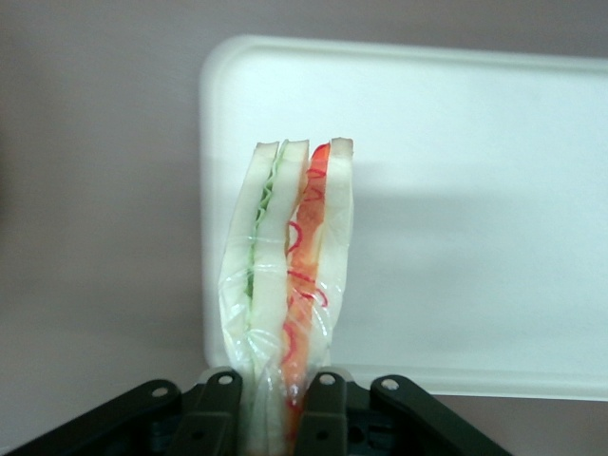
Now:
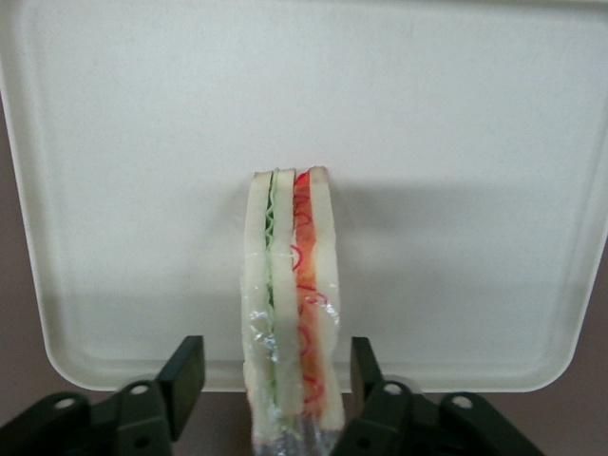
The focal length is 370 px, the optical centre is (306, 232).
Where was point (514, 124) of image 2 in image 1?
out of view
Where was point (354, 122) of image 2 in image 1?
[484, 167]
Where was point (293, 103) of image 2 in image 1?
[435, 151]
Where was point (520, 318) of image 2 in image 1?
out of view
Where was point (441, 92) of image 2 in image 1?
[559, 145]
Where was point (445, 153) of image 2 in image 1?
[557, 194]
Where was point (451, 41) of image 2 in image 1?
[572, 103]
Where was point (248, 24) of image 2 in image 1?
[406, 88]
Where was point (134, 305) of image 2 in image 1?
hidden
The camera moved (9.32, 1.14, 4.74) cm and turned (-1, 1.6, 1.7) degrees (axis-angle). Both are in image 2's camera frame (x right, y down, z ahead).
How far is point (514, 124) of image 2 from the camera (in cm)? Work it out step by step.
Match in image 1: out of view, so can't triangulate
Estimated depth ≈ 23.1 cm
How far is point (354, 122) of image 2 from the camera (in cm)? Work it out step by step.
Match in image 1: (484, 167)
Lens distortion: small
Corrected for the turn = (484, 167) rotated by (1, -1.6, -1.7) degrees = (470, 156)
Shift in x = 470 - 354 = 116 px
Pixels from centre = 470 - 306 = 164 px
Depth = (focal length · move right - pixels from centre · move ahead) / shift = (370 · 9.32 - 164 · 4.74) / 116 = (3448.4 - 777.36) / 116 = 2671.04 / 116 = 23.0 cm
